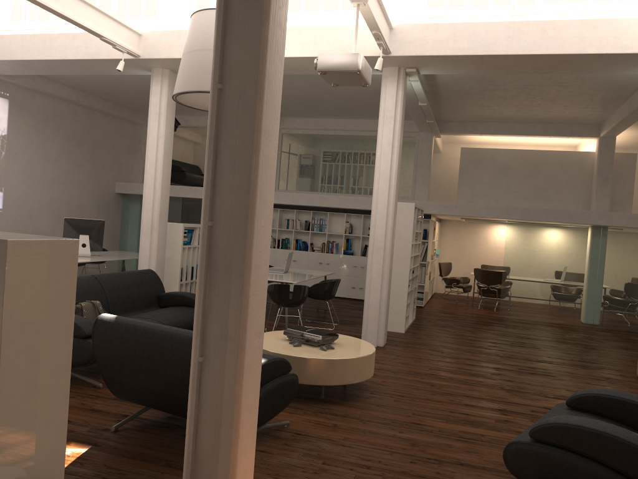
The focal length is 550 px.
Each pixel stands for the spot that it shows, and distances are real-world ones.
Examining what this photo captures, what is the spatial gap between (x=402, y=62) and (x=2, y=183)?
1028 cm

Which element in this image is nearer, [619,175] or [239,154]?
[239,154]

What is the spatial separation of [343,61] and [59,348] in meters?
4.80

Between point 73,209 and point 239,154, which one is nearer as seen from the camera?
point 239,154

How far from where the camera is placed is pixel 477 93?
1244cm

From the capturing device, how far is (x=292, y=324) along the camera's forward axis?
1148 cm

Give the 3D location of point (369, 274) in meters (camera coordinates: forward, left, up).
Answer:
(10.00, -0.91, -0.64)

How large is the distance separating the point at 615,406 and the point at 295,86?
10184mm

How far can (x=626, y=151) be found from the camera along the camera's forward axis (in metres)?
18.1

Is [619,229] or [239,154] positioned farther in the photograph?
[619,229]

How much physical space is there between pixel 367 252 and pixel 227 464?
12.4 meters

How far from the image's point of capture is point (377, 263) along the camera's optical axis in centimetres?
990

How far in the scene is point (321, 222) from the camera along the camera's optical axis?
16.4m

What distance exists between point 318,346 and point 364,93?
316 inches

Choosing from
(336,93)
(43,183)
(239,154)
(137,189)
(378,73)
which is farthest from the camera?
(137,189)

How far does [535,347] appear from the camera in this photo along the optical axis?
36.3 ft

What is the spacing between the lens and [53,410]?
3.30 m

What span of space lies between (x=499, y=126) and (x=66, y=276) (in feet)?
46.5

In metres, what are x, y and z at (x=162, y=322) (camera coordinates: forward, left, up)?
(7.82, 2.22, -1.17)

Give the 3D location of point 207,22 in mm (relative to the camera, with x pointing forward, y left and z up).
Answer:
(6998, 1416, 2742)

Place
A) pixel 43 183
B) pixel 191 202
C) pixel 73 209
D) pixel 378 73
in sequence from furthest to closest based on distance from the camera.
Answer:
pixel 191 202 → pixel 73 209 → pixel 43 183 → pixel 378 73

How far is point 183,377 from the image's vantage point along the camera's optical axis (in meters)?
4.63

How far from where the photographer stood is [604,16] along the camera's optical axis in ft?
30.3
